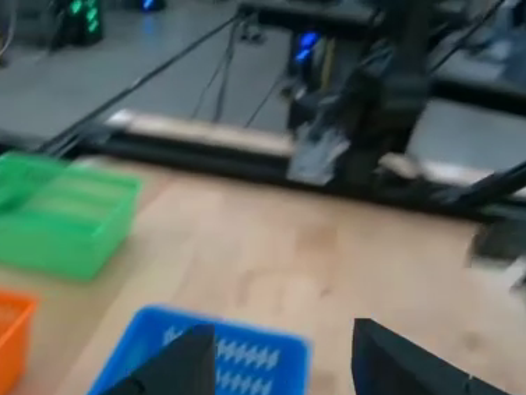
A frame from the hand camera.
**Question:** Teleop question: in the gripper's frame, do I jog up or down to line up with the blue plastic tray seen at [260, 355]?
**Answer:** down

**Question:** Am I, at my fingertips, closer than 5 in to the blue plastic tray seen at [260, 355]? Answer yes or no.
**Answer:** no

